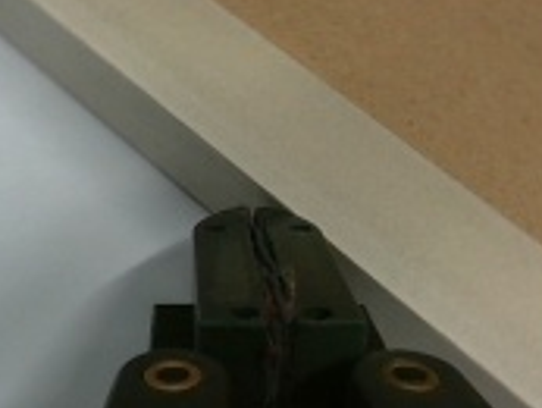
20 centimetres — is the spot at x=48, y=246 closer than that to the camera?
yep
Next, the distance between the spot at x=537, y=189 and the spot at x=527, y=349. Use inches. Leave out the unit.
1.7
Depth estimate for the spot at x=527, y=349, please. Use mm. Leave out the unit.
104
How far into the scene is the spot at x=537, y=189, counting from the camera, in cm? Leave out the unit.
13.8
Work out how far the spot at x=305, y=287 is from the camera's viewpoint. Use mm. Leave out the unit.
81
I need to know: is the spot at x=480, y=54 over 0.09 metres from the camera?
yep
